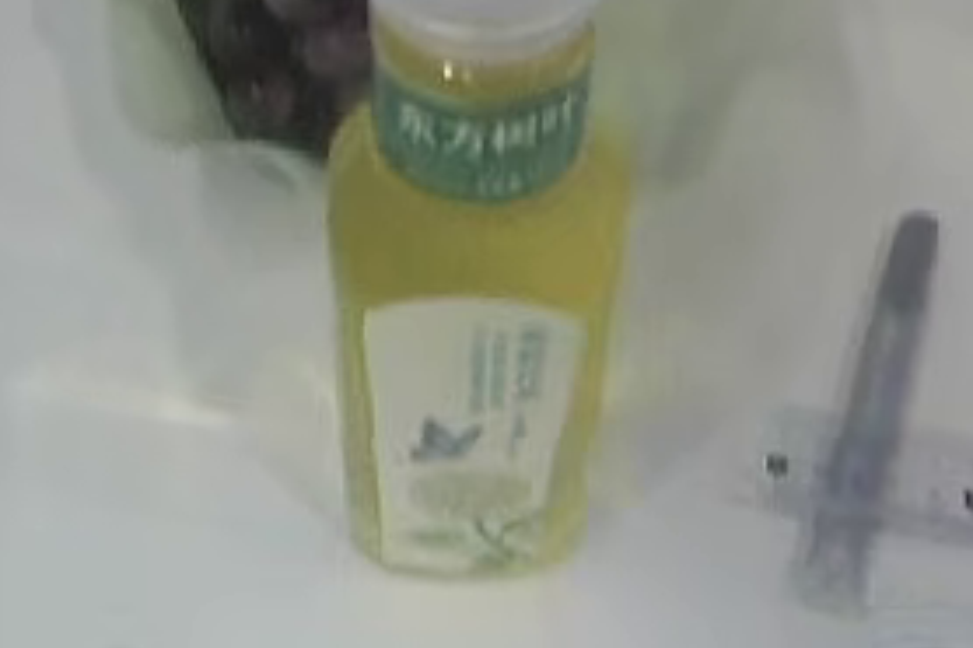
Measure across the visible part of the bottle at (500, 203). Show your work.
Real size ≈ 6.0 cm
Endpoints: (330, 203), (628, 203)
Size in the image = 628 - 330 = 298 px
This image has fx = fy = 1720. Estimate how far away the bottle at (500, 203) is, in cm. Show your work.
Depth = focal length × real size / size in the image = 1720 × 6.0 / 298 = 34.6 cm
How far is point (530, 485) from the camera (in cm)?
39.8
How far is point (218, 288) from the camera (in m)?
0.487
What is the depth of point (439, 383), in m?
0.361
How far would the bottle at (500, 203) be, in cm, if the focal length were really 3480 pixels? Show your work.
Depth = focal length × real size / size in the image = 3480 × 6.0 / 298 = 70.1 cm
